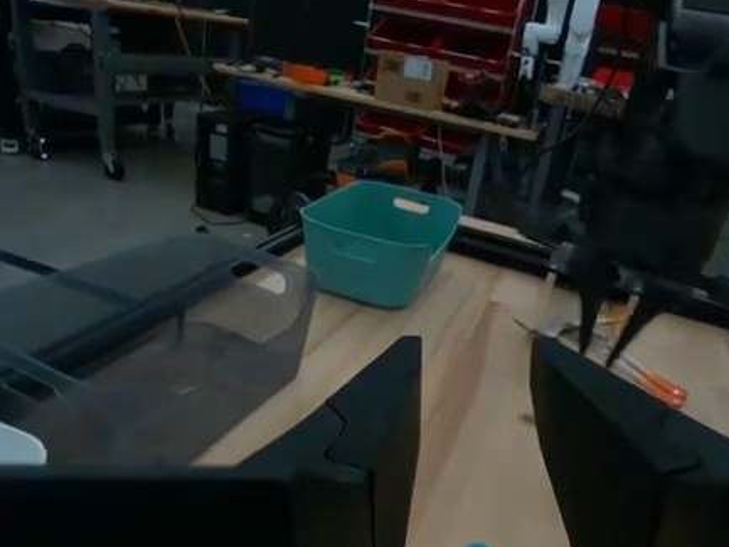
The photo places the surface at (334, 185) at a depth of 3.09 meters.
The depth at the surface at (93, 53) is 3.40 meters.
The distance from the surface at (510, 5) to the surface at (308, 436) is 3.93 meters.
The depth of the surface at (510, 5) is 3.44 meters.
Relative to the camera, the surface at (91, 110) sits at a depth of 3.48 meters.
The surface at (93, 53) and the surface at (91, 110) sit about 0.33 meters from each other.
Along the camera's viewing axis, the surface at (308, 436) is 0.07 meters out.
